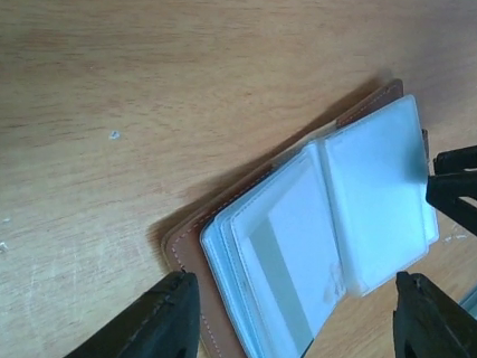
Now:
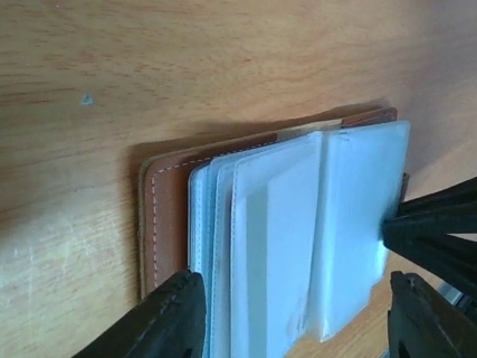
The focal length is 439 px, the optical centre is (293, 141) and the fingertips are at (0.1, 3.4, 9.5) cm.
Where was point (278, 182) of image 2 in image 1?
[279, 207]
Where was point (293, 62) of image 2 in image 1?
[292, 91]
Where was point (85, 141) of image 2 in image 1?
[113, 166]
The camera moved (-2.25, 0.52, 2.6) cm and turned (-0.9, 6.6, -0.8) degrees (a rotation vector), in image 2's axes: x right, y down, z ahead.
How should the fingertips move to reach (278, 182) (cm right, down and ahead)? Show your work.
In image 1: (279, 207)
Lens distortion: small
Without the rotation = (279, 207) rotated by (0.9, -6.6, 0.8) degrees = (227, 200)
Parallax in x = 227 - 278 = -51 px
Pixels from centre = 227 - 293 = -66 px
Depth = (focal length * move right - pixels from centre * move ahead) / parallax = (439 * (-2.25) - (-66) * 2.6) / (-51) = (-987.75 - (-171.6)) / (-51) = -816.15 / (-51) = 16.0 cm
Right of the camera = (x - centre x) * depth / focal length = (278 - 293) * 16.0 / 439 = -0.5 cm
Down from the camera = (y - centre y) * depth / focal length = (182 - 141) * 16.0 / 439 = 1.5 cm
From the fingertips = (right, down, depth) - fingertips = (-0.5, 1.5, 16.0) - (0.1, 3.4, 9.5) = (-0.6, -1.9, 6.5) cm
Would closing now pinch that exact spot? no
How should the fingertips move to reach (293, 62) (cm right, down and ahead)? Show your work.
In image 1: (292, 91)
Lens distortion: small
Without the rotation = (292, 91) rotated by (0.9, -6.6, 0.8) degrees = (242, 83)
Parallax in x = 242 - 293 = -51 px
Pixels from centre = 242 - 293 = -51 px
Depth = (focal length * move right - pixels from centre * move ahead) / parallax = (439 * (-2.25) - (-51) * 2.6) / (-51) = (-987.75 - (-132.6)) / (-51) = -855.15 / (-51) = 16.8 cm
Right of the camera = (x - centre x) * depth / focal length = (293 - 293) * 16.8 / 439 = 0.0 cm
Down from the camera = (y - centre y) * depth / focal length = (62 - 141) * 16.8 / 439 = -3.0 cm
From the fingertips = (right, down, depth) - fingertips = (0.0, -3.0, 16.8) - (0.1, 3.4, 9.5) = (-0.1, -6.4, 7.3) cm
Would closing now pinch that exact spot? no
